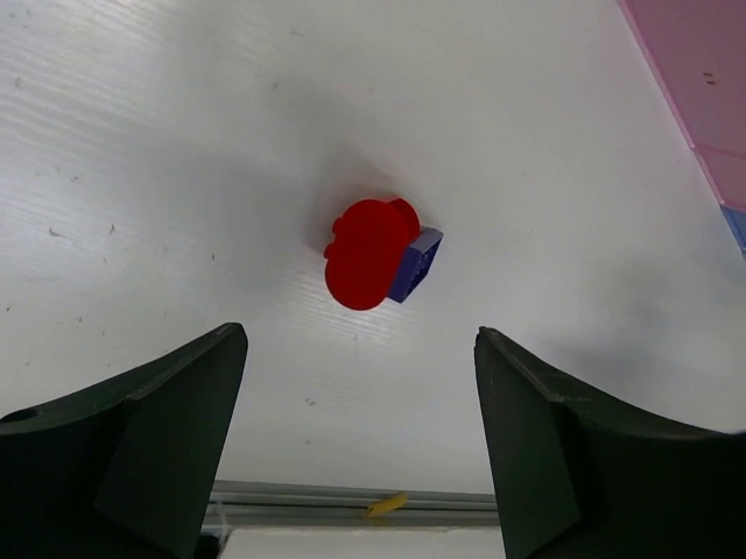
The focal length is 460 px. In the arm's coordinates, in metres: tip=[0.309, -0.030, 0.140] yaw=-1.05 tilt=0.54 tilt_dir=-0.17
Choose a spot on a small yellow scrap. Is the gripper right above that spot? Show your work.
Small yellow scrap: pixel (387, 504)
Spot straight below the gripper: (282, 213)
Offset right in the image ≈ 0.071 m
Offset up in the image ≈ -0.288 m
Image right, in the arm's axes = (cos(yaw), sin(yaw)) = (cos(-1.05), sin(-1.05)) = (0.498, -0.867)
Image up, in the arm's axes = (-sin(yaw), cos(yaw)) = (0.867, 0.498)
Move = offset right × image right + offset up × image up = 0.071 × (0.498, -0.867) + (-0.288) × (0.867, 0.498) = (-0.214, -0.205) m
New position = tip + move = (0.309, -0.030) + (-0.214, -0.205) = (0.095, -0.235) m
Length of the move = √((-0.214)² + (-0.205)²) = 0.296 m
Lined up (within 0.02 m)? 0.296 ≥ 0.02, so no
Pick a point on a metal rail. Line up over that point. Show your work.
Metal rail: pixel (351, 504)
Spot straight below the gripper: (282, 213)
Offset right in the image ≈ 0.037 m
Offset up in the image ≈ -0.279 m
Image right, in the arm's axes = (cos(yaw), sin(yaw)) = (cos(-1.05), sin(-1.05)) = (0.498, -0.867)
Image up, in the arm's axes = (-sin(yaw), cos(yaw)) = (0.867, 0.498)
Move = offset right × image right + offset up × image up = 0.037 × (0.498, -0.867) + (-0.279) × (0.867, 0.498) = (-0.223, -0.171) m
New position = tip + move = (0.309, -0.030) + (-0.223, -0.171) = (0.086, -0.201) m
Length of the move = √((-0.223)² + (-0.171)²) = 0.281 m
Lined up before the move (within 0.02 m)? 0.281 ≥ 0.02, so no
